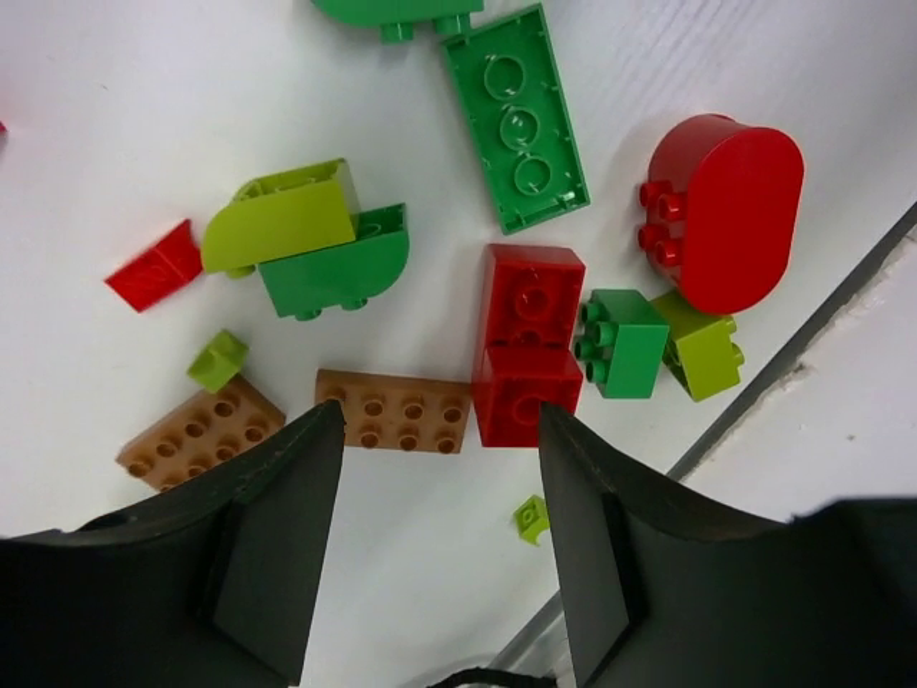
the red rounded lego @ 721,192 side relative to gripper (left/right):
right
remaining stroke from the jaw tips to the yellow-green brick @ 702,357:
1.8 inches
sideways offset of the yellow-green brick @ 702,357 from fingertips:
3.8 inches right
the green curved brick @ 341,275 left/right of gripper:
left
